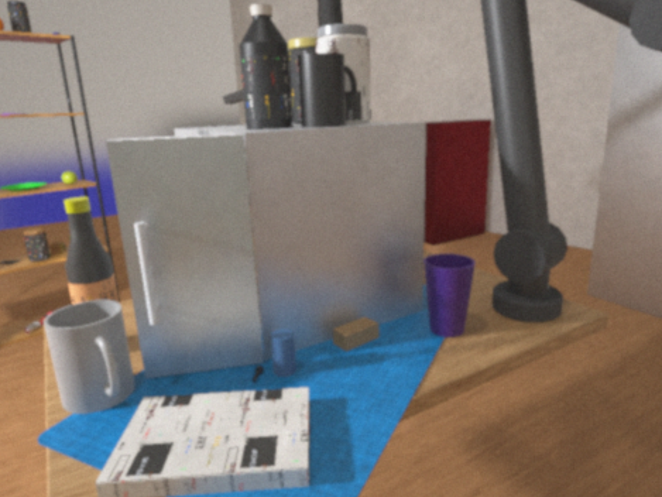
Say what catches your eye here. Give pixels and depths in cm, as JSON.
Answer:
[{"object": "cylinder", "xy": [284, 352], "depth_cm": 61.7}, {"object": "book", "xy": [211, 445], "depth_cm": 47.6}, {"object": "bottle", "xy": [266, 74], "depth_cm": 65.5}, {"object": "box", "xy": [354, 333], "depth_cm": 68.8}]

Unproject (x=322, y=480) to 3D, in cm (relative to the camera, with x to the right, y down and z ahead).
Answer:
(-0.8, 22.1, 45.2)

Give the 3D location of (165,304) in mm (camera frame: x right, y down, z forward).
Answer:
(-212, 72, 612)

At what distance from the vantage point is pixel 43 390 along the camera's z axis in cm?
174.0

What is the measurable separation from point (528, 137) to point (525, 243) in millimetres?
162

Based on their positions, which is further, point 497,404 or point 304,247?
point 497,404

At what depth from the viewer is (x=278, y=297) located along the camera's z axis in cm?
66.0

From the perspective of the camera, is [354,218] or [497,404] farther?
[497,404]

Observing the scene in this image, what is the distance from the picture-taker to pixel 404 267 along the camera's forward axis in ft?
2.510

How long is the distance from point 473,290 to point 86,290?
2.144ft

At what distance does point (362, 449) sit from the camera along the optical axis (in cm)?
49.0

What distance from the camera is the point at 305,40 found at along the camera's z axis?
79.7 cm

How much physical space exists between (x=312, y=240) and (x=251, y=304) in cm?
12.1

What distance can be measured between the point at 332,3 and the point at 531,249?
0.618 meters

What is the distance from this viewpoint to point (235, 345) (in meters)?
0.645

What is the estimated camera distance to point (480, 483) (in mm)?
1227

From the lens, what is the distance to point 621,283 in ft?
7.213
